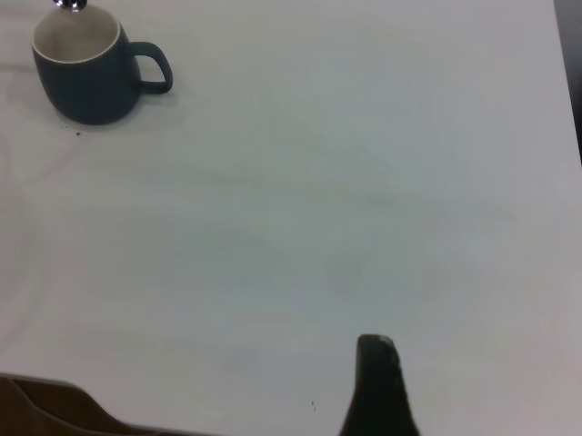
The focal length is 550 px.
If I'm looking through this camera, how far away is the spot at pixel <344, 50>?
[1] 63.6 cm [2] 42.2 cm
1
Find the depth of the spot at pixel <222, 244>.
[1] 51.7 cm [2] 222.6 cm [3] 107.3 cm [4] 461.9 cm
1
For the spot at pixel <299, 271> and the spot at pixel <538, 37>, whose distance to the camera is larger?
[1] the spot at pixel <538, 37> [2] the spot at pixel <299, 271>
1
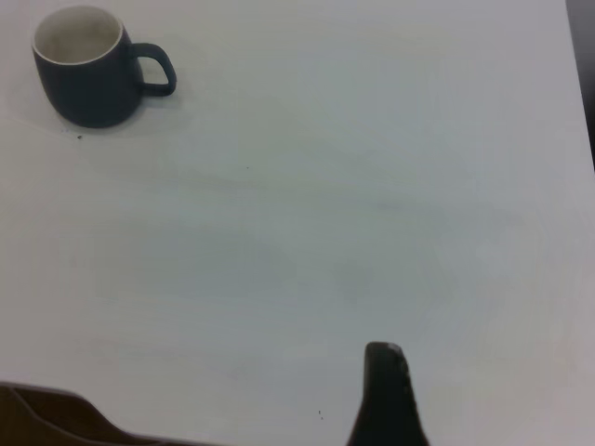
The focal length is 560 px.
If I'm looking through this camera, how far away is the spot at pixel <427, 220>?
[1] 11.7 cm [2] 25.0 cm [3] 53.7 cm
3
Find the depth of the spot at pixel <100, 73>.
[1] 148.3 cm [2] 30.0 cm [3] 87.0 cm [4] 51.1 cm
4
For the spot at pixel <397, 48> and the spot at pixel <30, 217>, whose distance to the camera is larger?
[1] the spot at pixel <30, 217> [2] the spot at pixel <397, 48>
2
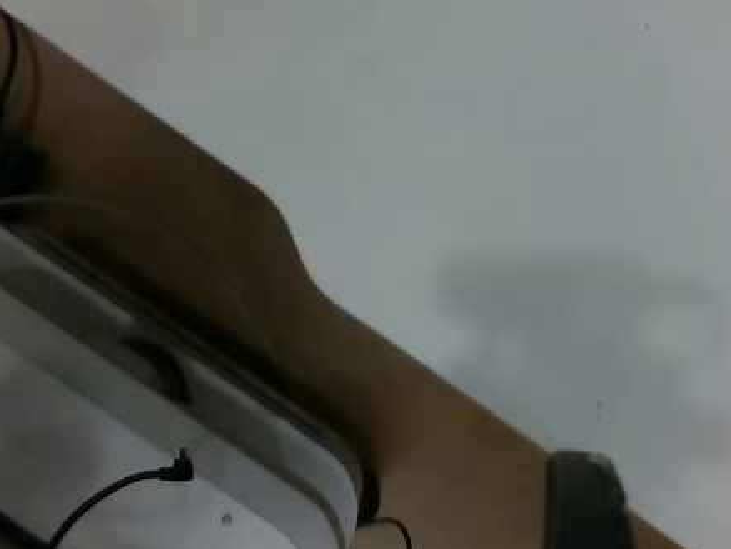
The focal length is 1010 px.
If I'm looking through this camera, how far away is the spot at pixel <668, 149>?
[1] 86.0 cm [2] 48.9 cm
2
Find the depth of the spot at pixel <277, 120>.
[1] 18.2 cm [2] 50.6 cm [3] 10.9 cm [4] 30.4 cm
2
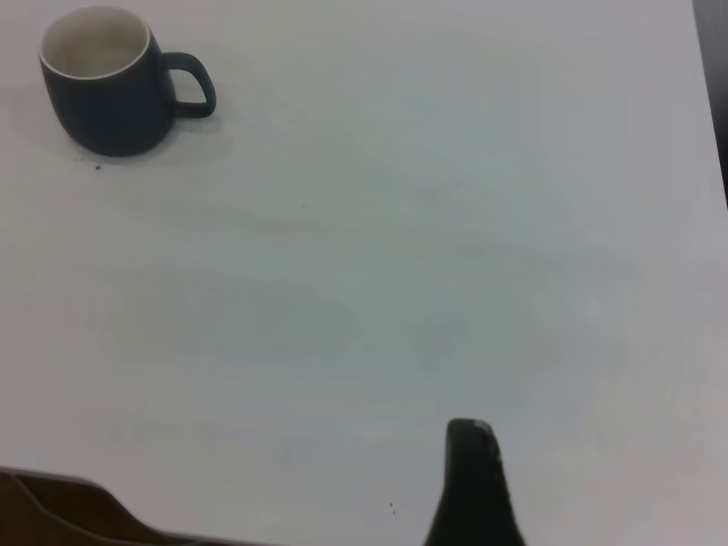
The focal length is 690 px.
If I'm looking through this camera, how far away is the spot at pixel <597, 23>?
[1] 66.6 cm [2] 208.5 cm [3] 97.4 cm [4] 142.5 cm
1
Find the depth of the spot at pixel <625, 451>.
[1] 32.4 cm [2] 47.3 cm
2
